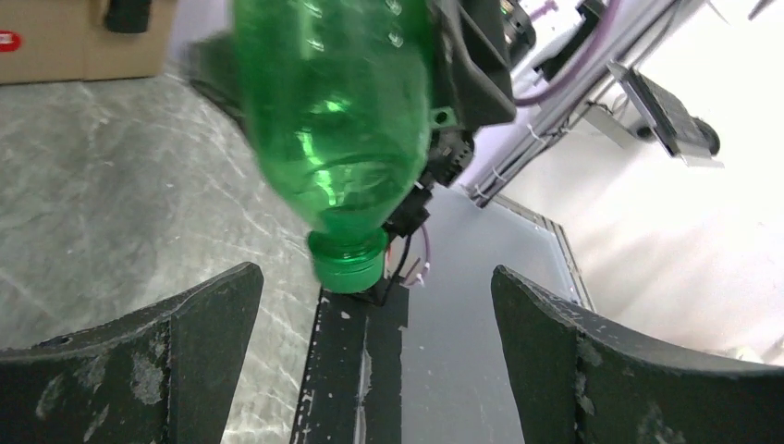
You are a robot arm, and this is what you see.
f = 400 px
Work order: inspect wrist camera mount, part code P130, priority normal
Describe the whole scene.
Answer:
A shiny green object hangs blurred in the upper middle of the view, with dark robot-like equipment and cables behind it. Two black gripper fingers reach in from the lower corners. Behind them are a grey floor, a brown box at the top left and a pale wall on the right.
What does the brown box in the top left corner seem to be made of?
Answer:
Cardboard
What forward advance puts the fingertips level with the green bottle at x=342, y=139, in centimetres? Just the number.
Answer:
1.2
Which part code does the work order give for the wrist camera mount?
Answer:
The work order gives the part code P130.
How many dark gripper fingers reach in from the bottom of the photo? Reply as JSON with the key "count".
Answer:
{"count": 2}
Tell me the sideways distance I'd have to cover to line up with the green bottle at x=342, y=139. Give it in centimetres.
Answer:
left by 0.8
